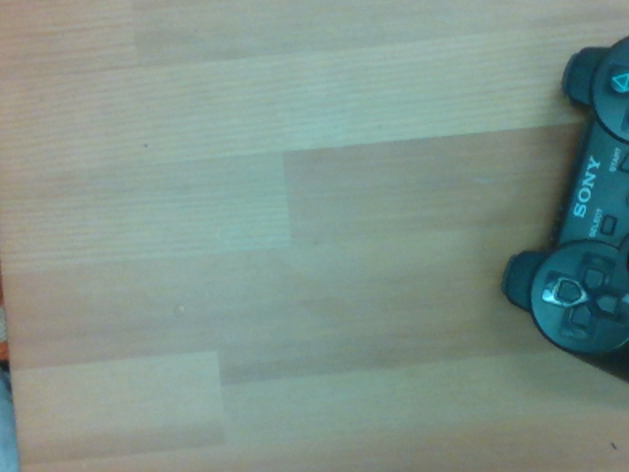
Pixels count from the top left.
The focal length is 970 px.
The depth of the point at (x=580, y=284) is 36.9 centimetres.
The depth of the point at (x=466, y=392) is 41.8 centimetres.
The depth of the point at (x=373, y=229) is 42.1 centimetres.
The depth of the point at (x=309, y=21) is 42.3 centimetres.
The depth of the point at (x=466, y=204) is 41.8 centimetres.
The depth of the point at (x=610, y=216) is 37.2 centimetres.
